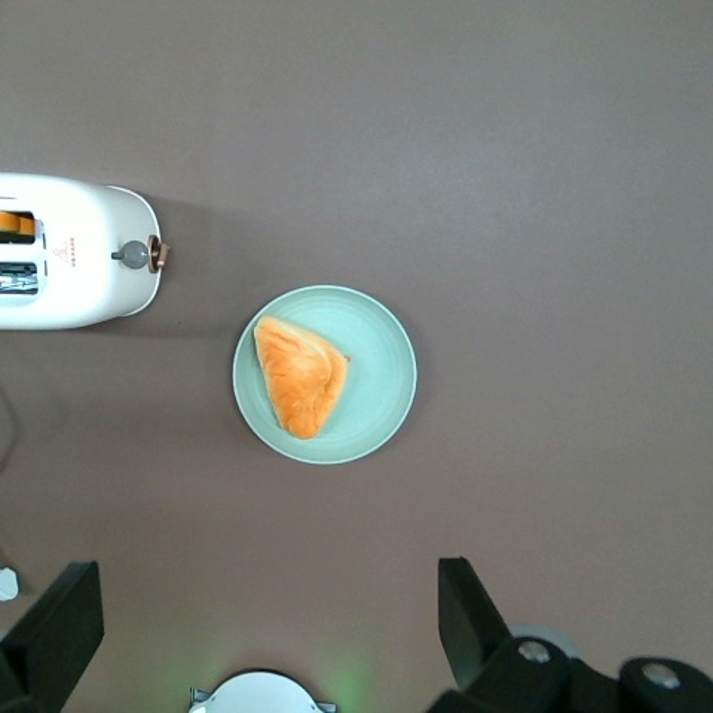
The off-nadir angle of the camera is 11 deg.
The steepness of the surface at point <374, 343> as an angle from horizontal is 4 deg.
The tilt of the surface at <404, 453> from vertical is 90 deg.
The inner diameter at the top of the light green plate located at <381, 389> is 7.1 inches.
